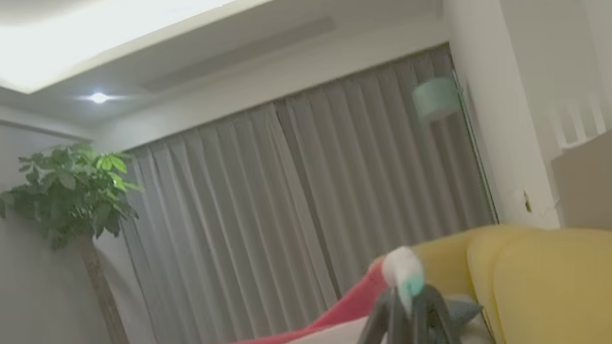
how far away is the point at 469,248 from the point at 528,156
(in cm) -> 83 cm
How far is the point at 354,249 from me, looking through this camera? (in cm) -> 375 cm
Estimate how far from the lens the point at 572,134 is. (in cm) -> 150 cm
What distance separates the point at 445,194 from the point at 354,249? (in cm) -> 86 cm
